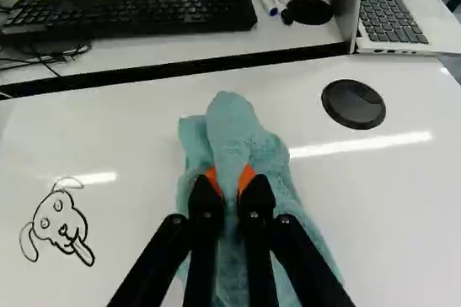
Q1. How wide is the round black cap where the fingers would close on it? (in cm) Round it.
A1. 9 centimetres.

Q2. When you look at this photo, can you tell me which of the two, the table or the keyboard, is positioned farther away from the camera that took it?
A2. The keyboard.

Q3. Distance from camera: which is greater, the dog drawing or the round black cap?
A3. The round black cap.

